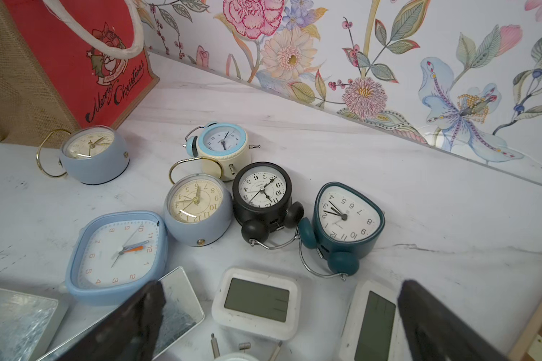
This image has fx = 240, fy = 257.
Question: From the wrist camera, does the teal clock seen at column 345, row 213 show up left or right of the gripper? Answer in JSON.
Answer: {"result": "right"}

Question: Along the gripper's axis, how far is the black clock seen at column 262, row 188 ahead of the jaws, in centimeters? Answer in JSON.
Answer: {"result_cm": 21.8}

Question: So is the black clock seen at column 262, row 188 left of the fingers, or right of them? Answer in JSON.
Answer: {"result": "left"}

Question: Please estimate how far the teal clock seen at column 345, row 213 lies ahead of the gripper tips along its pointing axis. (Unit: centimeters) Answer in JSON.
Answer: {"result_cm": 17.8}

